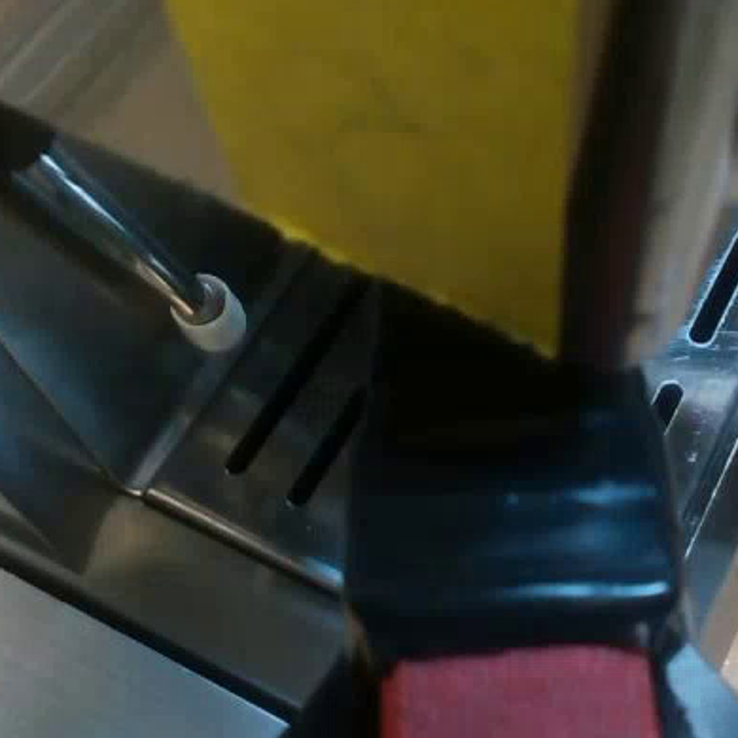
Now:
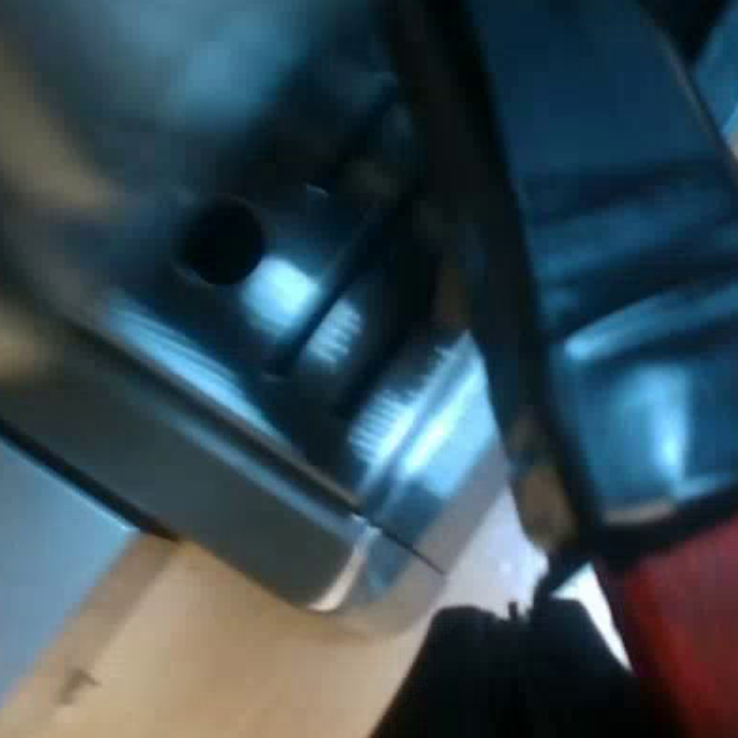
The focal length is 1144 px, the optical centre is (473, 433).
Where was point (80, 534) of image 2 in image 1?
out of view
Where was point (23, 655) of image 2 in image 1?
out of view
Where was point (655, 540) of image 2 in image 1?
moved
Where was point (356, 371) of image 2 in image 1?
hidden
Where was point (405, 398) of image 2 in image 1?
hidden
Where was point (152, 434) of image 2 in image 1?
hidden
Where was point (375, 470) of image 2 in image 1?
hidden
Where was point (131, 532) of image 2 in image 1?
out of view
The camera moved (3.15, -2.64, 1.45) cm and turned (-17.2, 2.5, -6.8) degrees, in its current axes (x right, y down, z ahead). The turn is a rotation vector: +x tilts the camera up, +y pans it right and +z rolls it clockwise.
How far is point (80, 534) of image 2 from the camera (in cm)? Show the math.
In image 1: out of view, so can't triangulate
Estimated depth ≈ 23.4 cm
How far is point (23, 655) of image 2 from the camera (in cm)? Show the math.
In image 1: out of view, so can't triangulate
Estimated depth ≈ 23.0 cm
